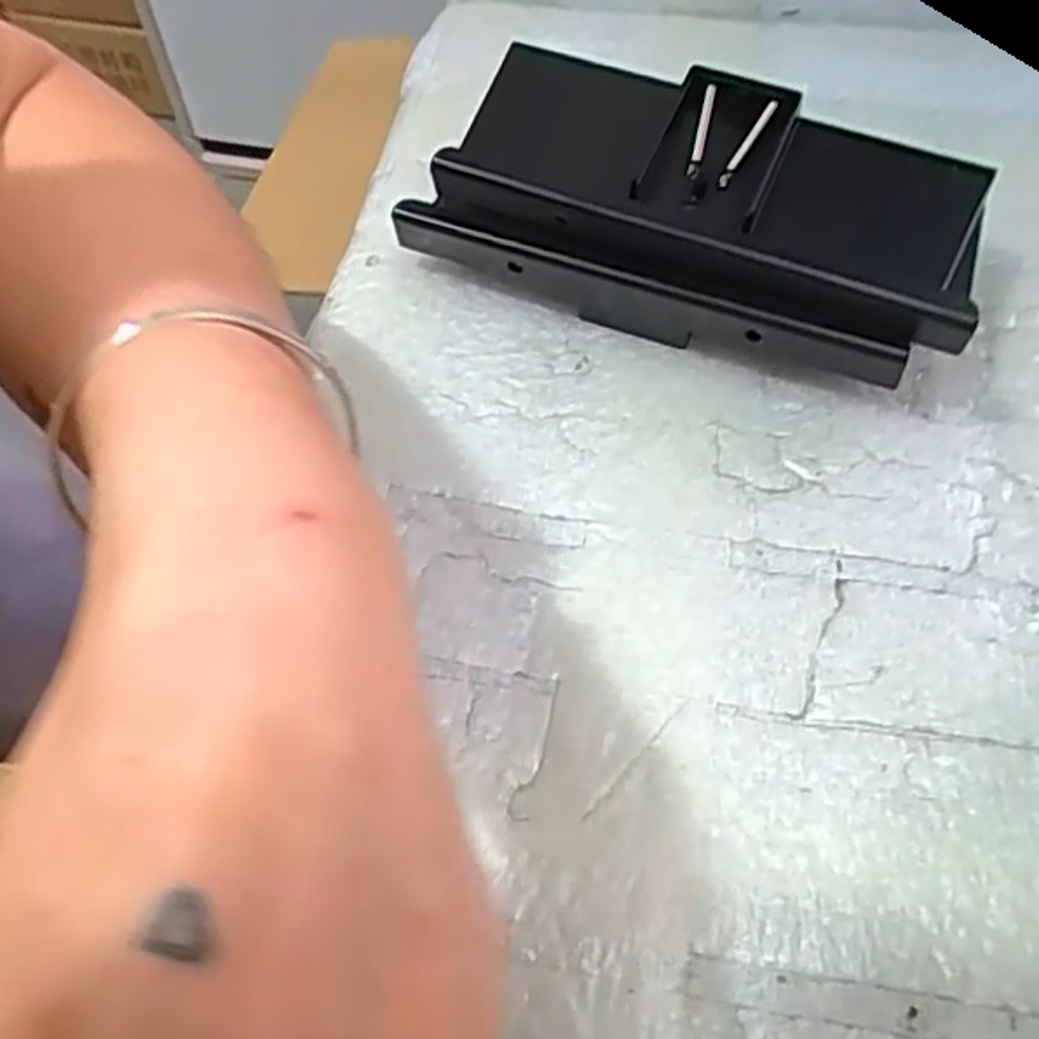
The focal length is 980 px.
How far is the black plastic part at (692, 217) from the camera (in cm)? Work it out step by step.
Edges: (400, 202), (969, 344)
Real size ≈ 19.2 cm
Size in the image = √((969 − 400)² + (344 − 202)²) = 586 px
Depth = focal length × real size ÷ size in the image = 980 × 19.2 ÷ 586 = 32.1 cm
